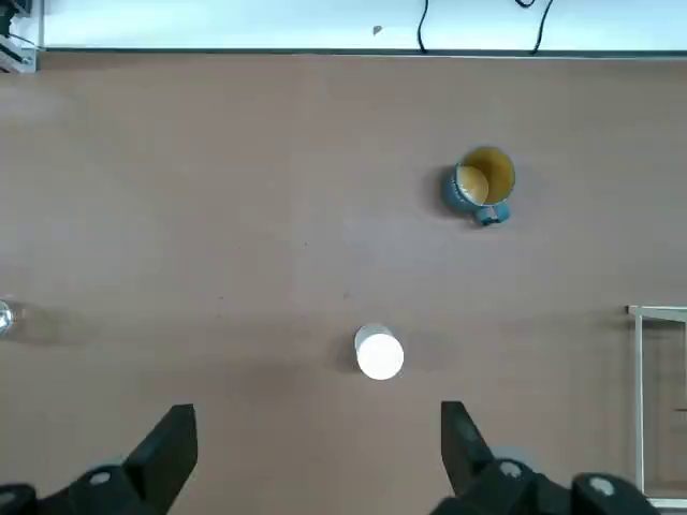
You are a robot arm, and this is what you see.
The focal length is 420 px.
<question>What's the z-distance of point (411, 274) from the camera? In cm, please. Reply in plain English.</question>
<answer>The estimated depth of point (411, 274) from the camera is 64.1 cm.</answer>
<question>Tell me: point (516, 190) or point (154, 471), which is nearer the camera? Reply in plain English.</question>
<answer>In the comparison between point (516, 190) and point (154, 471), the closer to the camera is point (154, 471).</answer>
<question>Give me the range from the camera to point (534, 370). In cm, please. Reply in plain English.</question>
<answer>The depth of point (534, 370) is 63.7 cm.</answer>
<question>What's the depth of point (31, 253) in this frame? In cm, please. Reply in plain English.</question>
<answer>Looking through the camera, point (31, 253) is about 64.2 cm away.</answer>
<question>Depth to point (348, 400), please. In cm, please. Reply in plain English.</question>
<answer>The depth of point (348, 400) is 63.6 cm.</answer>
